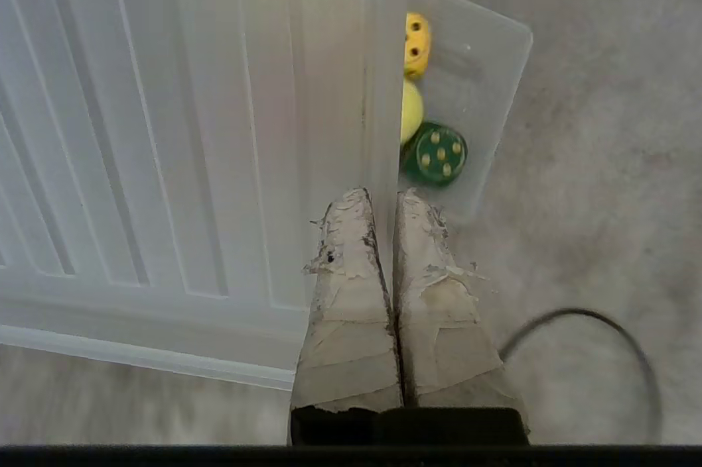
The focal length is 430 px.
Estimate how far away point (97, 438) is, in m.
0.421
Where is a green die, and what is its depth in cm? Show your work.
Pixel: (434, 154)
Edges: (422, 182), (446, 127)
Apparent size = √((446 − 422)² + (182 − 127)²) = 60 px
True size ≈ 6.1 cm
Distance = focal length × true size / apparent size = 430 × 6.1 / 60 = 43.7 cm
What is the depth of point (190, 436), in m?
0.433
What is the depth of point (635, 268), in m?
0.502
